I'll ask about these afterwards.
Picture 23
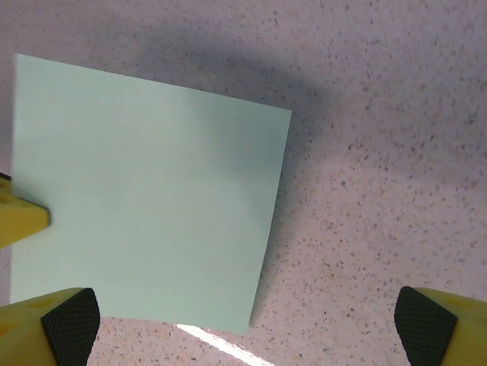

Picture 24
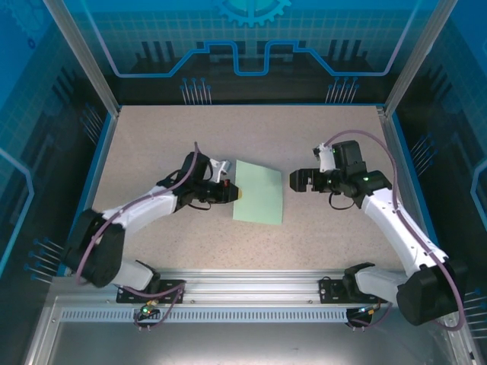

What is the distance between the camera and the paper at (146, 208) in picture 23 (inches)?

From where the picture was taken, the paper at (146, 208) in picture 23 is about 9.2 inches away.

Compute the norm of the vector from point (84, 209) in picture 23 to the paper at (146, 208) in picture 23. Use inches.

A straight line from point (84, 209) in picture 23 to the paper at (146, 208) in picture 23 would be 1.8 inches long.

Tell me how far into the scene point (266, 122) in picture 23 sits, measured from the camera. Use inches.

The range from the camera to point (266, 122) in picture 23 is 9.1 inches.

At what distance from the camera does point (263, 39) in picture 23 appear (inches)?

The z-distance from the camera to point (263, 39) in picture 23 is 12.7 inches.

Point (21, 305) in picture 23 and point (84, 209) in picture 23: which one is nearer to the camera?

Between point (21, 305) in picture 23 and point (84, 209) in picture 23, the lens is nearest to point (21, 305) in picture 23.

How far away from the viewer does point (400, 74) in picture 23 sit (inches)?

The range from the camera to point (400, 74) in picture 23 is 10.2 inches.

